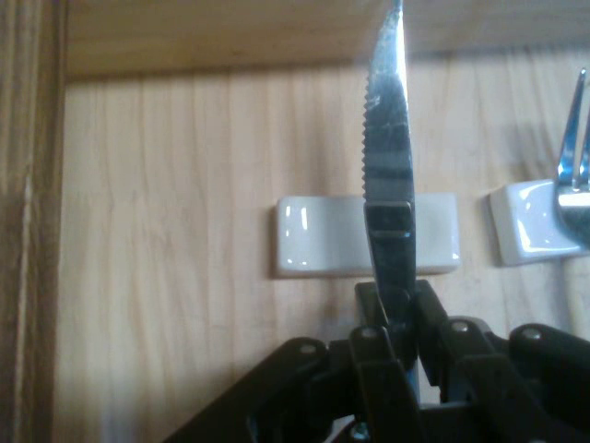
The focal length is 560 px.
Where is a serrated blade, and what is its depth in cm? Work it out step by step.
Pixel: (388, 175)
Endpoints: (364, 166), (411, 164)
Apparent size = sqrt((411 - 364)^2 + (166 - 164)^2) = 47 px
Real size: about 1.4 cm
Distance from the camera = focal length * real size / apparent size = 560 * 1.4 / 47 = 16.7 cm
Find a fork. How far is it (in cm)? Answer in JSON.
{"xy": [572, 193], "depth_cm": 22.0}
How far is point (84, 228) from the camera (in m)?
0.24
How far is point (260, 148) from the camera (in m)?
0.25
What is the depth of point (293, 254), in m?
0.22
